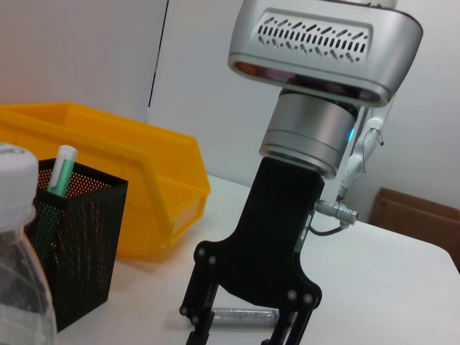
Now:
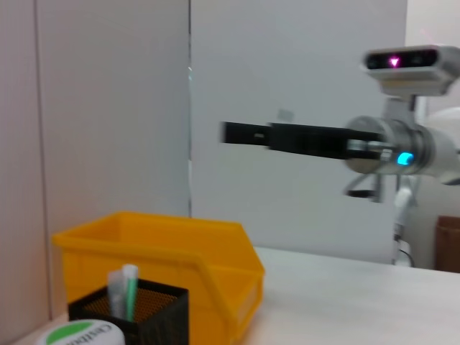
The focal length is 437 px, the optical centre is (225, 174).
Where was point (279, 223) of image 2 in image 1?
[234, 155]
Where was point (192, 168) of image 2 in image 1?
[156, 80]
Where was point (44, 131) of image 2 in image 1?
out of view
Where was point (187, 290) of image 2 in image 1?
[126, 182]
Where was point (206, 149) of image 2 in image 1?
[174, 63]
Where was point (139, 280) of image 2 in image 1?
[75, 163]
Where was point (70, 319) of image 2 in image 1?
out of view
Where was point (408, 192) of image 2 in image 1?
[360, 158]
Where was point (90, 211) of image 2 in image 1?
[36, 93]
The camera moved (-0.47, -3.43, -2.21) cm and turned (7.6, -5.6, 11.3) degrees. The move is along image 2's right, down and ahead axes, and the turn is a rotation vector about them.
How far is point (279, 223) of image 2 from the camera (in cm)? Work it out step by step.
Match in image 1: (234, 155)
Lens distortion: small
Without the rotation = (234, 155) rotated by (-7.6, 5.6, -11.3) degrees = (279, 207)
Disparity in y = 207 - 223 = -16 px
Pixels from centre = 207 - 174 = 33 px
Depth = (focal length * move down - pixels from centre * move ahead) / disparity = (437 * (-3.43) - 33 * (-2.21)) / (-16) = (-1498.91 - (-72.93)) / (-16) = -1425.98 / (-16) = 89.1 cm
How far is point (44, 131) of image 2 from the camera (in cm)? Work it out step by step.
Match in image 1: out of view, so can't triangulate
Estimated depth ~ 52.7 cm
